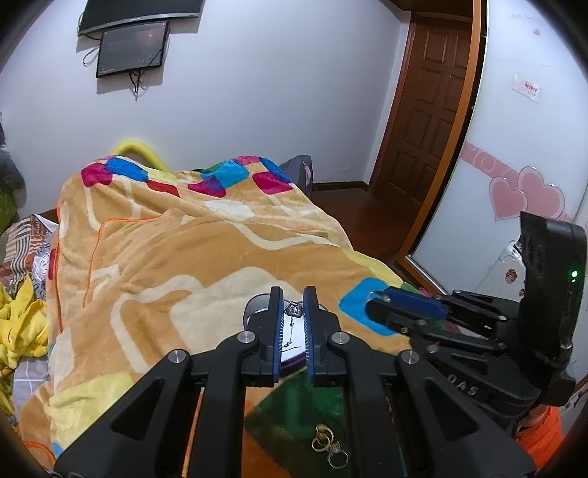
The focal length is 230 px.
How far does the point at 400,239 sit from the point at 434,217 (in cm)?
57.5

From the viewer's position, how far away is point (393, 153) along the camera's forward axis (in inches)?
72.45

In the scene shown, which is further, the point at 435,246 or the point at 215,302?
the point at 435,246

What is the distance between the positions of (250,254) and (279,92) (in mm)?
1357

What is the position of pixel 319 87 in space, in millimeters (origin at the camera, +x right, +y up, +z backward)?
(184, 1088, -1380)

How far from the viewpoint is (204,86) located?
1.028m

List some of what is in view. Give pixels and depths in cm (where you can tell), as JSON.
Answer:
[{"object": "thin silver necklace", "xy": [293, 313]}, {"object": "wooden door", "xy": [422, 121], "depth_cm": 148.1}]

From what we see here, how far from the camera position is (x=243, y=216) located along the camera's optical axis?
0.584m

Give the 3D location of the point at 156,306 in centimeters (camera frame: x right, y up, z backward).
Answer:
(-17.6, -8.8, -23.9)

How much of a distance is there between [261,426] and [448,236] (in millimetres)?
1213

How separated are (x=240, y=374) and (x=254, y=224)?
1.172 ft

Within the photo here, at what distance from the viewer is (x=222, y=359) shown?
6.6 cm

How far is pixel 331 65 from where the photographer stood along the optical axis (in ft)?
4.239

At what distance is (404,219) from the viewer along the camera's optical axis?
1.871 meters

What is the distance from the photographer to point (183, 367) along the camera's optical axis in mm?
60

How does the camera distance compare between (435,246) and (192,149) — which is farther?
(192,149)

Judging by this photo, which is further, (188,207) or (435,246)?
(435,246)

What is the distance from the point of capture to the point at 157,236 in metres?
0.315
